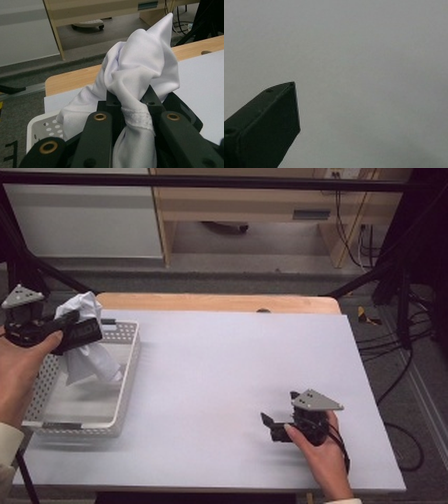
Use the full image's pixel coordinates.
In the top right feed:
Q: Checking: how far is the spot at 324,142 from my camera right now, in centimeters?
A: approx. 15.3 cm
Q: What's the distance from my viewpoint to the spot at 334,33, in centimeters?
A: approx. 22.6 cm
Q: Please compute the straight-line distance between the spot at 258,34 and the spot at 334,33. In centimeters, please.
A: approx. 7.6 cm
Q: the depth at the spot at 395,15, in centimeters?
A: approx. 23.1 cm
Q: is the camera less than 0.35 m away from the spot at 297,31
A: yes
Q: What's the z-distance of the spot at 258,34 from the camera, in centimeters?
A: approx. 24.3 cm
